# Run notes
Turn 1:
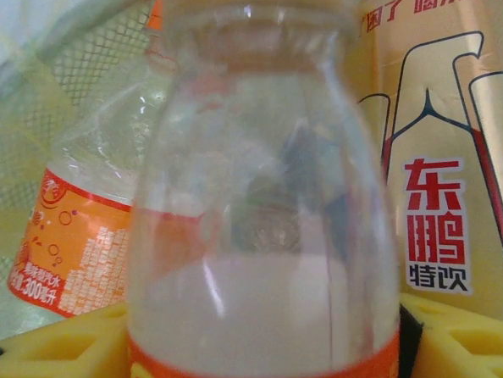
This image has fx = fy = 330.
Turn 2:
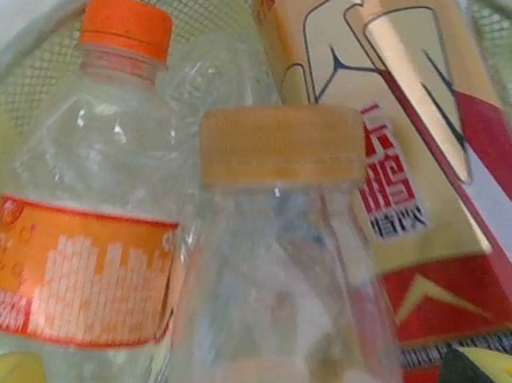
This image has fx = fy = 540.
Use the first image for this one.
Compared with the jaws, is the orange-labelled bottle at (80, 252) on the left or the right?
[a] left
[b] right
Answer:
[a] left
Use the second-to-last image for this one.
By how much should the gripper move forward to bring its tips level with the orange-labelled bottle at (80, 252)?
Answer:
12 millimeters.
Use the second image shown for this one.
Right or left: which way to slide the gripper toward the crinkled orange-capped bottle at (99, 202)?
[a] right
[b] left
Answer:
[b] left
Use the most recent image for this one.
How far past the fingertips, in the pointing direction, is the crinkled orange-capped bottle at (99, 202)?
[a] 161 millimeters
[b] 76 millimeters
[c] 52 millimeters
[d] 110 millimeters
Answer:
[b] 76 millimeters
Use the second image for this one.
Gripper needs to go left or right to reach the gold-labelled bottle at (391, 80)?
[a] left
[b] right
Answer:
[b] right
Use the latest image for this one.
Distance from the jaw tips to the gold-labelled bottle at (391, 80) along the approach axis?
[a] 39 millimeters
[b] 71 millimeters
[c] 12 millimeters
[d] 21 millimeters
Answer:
[b] 71 millimeters
